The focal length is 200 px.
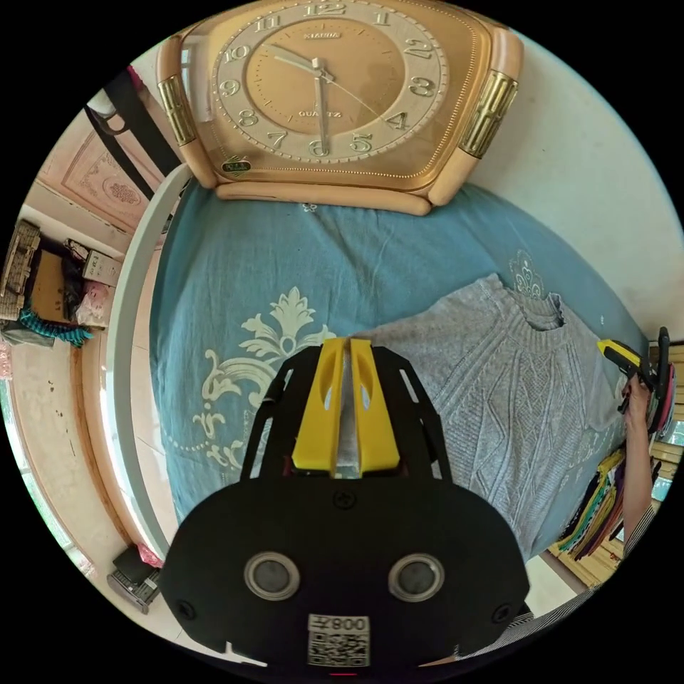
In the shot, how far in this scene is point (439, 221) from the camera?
0.780ft

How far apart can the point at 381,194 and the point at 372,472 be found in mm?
288

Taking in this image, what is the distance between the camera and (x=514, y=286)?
0.234m

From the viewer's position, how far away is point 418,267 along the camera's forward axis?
23.6cm

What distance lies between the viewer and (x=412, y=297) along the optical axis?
235mm

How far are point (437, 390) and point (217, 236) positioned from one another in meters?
0.367

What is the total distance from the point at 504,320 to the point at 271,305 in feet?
1.042

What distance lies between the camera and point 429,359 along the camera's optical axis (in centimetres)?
22.0

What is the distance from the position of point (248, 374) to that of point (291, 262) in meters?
0.151

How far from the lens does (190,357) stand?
0.740 ft

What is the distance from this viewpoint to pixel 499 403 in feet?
0.736

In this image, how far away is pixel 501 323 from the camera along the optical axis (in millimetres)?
227

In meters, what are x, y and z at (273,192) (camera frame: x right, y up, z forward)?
(-0.100, 0.213, 0.216)

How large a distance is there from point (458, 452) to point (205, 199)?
21.46 inches

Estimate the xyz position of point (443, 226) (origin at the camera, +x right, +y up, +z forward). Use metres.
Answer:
(0.141, 0.174, 0.238)

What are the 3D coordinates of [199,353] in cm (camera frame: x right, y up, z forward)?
(-19.7, -1.0, 22.7)

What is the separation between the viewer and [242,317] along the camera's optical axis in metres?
0.232

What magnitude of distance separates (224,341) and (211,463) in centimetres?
18.5
